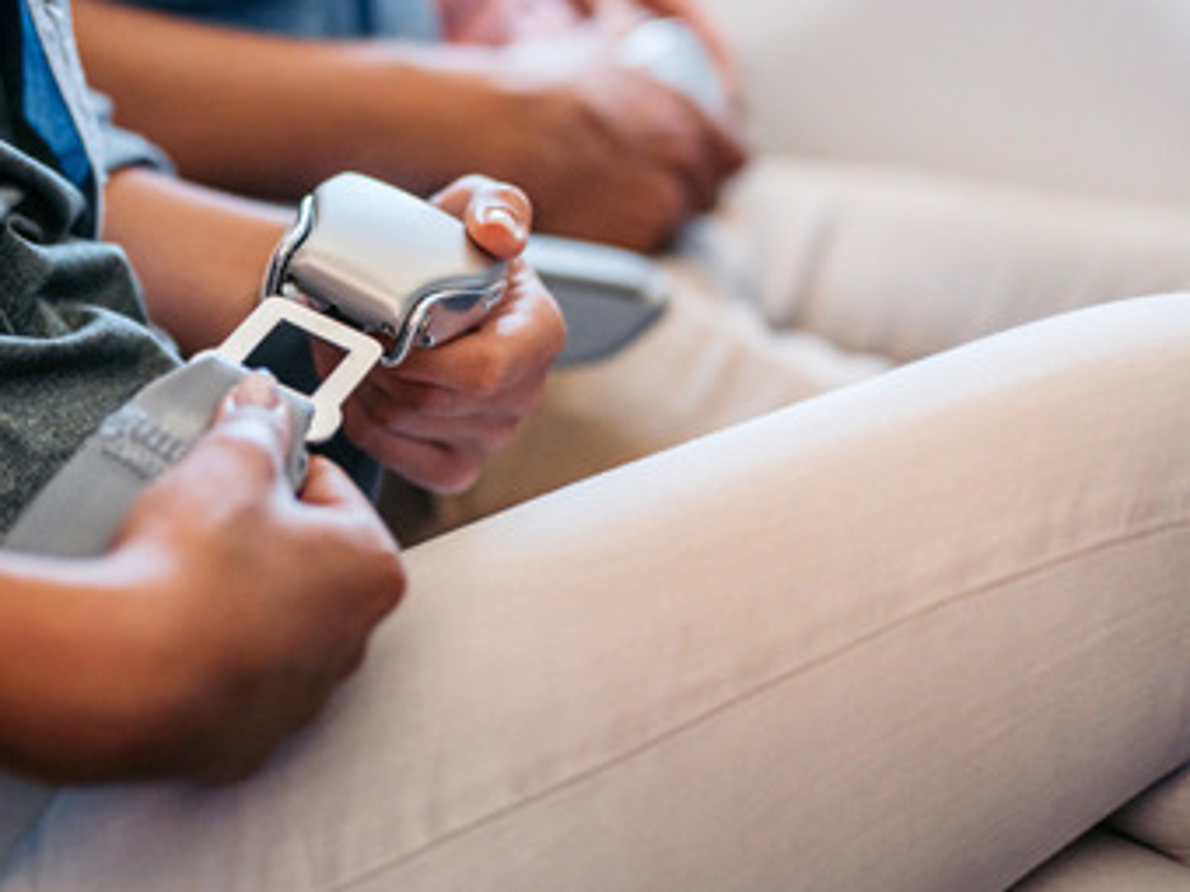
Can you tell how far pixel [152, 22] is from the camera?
44.9 in
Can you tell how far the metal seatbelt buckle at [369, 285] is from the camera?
31.9 in
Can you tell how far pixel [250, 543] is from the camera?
27.3 in
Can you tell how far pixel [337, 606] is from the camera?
27.8 in
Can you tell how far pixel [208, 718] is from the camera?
27.1 in
